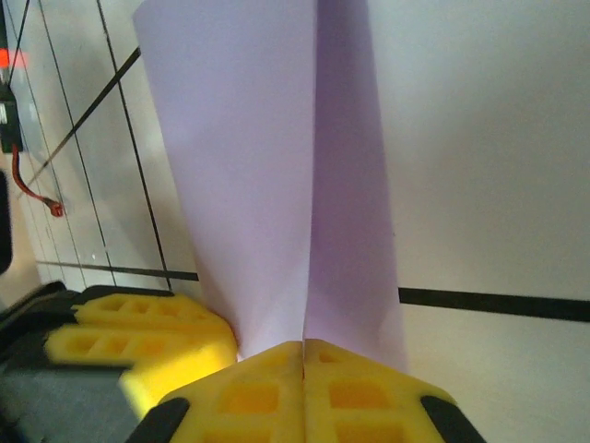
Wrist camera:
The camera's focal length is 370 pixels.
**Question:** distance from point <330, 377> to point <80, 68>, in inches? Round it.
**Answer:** ~9 in

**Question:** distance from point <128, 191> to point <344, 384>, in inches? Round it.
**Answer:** ~7 in

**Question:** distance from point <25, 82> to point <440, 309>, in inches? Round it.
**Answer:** ~16 in

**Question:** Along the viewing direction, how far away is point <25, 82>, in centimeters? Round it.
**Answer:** That's 33 cm.

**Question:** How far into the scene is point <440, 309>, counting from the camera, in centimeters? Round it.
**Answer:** About 8 cm.

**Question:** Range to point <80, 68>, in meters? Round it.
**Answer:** 0.21 m.

